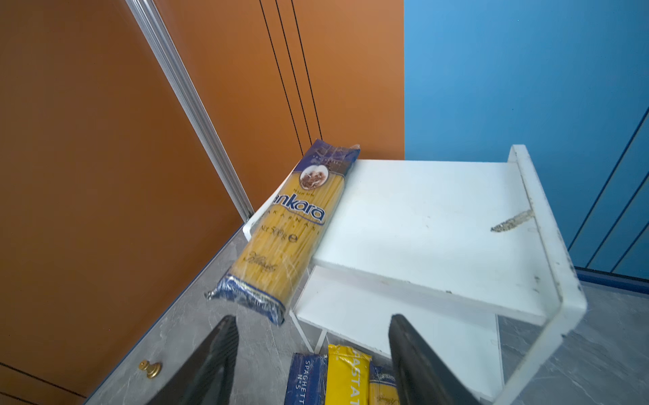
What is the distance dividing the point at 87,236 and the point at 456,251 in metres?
0.75

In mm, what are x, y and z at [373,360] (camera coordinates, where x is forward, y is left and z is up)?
(453, -112, -303)

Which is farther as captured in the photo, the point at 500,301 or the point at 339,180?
the point at 339,180

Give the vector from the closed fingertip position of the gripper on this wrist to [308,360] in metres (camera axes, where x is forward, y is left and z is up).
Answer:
(0.357, 0.019, -0.252)

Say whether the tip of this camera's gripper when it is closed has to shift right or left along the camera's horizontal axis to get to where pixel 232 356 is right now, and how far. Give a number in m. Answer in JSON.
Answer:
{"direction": "left", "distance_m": 0.030}

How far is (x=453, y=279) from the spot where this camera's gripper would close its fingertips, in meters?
0.15

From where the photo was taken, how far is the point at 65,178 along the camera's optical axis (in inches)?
19.32

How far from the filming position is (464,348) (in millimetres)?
298

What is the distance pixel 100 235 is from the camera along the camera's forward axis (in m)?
0.55

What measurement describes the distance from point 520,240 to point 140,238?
2.629 feet

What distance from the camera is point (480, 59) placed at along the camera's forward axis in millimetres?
361

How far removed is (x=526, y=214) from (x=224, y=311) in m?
0.66

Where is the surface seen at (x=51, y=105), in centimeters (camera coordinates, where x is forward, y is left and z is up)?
(46.4, 54.5, 17.7)

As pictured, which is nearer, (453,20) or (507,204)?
(507,204)

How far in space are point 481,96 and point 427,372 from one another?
45.5 centimetres

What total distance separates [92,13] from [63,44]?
0.307ft

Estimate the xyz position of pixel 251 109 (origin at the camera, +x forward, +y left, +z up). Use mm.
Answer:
(633, 183, 230)

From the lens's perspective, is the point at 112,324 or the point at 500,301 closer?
the point at 500,301

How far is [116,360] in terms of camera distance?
0.61 meters

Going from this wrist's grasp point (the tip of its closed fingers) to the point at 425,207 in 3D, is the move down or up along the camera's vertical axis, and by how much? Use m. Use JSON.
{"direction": "up", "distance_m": 0.041}

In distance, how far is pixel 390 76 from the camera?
0.43 metres

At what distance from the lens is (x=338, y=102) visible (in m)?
0.51

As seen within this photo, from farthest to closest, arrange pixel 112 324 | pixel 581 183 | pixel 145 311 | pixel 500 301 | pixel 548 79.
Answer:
pixel 145 311
pixel 112 324
pixel 581 183
pixel 548 79
pixel 500 301

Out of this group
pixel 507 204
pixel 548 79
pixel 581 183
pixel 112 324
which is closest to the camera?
pixel 507 204

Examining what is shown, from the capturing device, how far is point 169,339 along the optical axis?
23.26 inches

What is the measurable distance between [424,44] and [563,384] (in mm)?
568

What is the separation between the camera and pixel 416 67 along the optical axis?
1.330 feet
